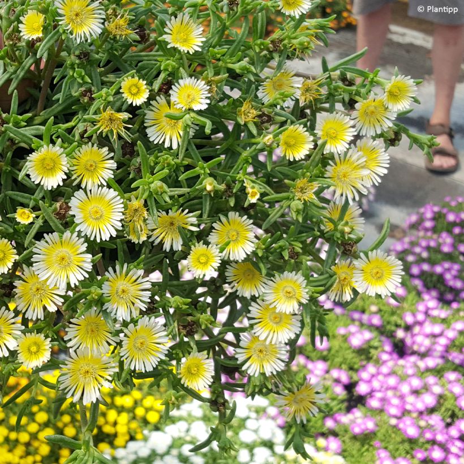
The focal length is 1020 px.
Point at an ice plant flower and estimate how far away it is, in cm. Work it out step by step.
Location: (61, 260)
Endpoints: (34, 253), (91, 266)
Apparent span = √((91 - 34)² + (266 - 253)²) = 58 px
Actual span ≈ 4.2 cm
Depth = focal length × actual span / apparent span = 1020 × 4.2 / 58 = 73.9 cm
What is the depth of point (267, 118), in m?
0.76
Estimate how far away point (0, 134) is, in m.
0.76
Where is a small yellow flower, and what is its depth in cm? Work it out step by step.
Location: (112, 123)
Endpoints: (97, 116), (129, 127)
Apparent span = √((129 - 97)² + (127 - 116)²) = 34 px
Actual span ≈ 2.5 cm
Depth = focal length × actual span / apparent span = 1020 × 2.5 / 34 = 75.0 cm
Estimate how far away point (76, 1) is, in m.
0.73
